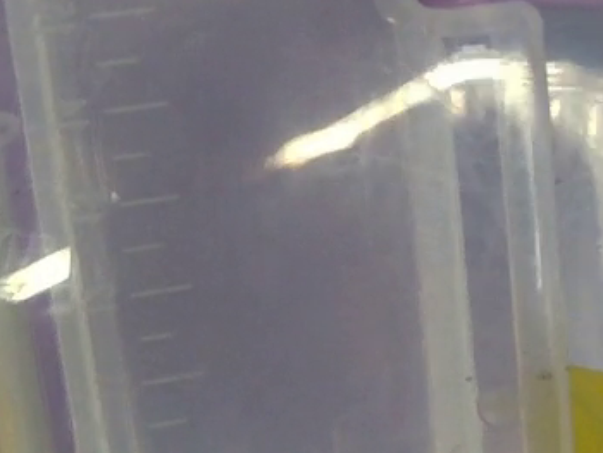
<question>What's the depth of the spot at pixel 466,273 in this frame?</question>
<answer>0.223 metres.</answer>
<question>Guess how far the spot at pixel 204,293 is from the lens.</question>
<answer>0.207 metres.</answer>
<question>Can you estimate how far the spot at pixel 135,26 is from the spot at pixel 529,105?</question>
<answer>0.126 metres.</answer>
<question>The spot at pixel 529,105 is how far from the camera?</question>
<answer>0.218 metres.</answer>
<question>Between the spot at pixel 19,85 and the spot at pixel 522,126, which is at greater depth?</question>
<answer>The spot at pixel 522,126.</answer>
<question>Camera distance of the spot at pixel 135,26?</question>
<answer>0.185 metres.</answer>
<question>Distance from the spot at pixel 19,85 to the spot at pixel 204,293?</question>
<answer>0.082 metres.</answer>
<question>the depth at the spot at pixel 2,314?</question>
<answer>0.192 metres.</answer>
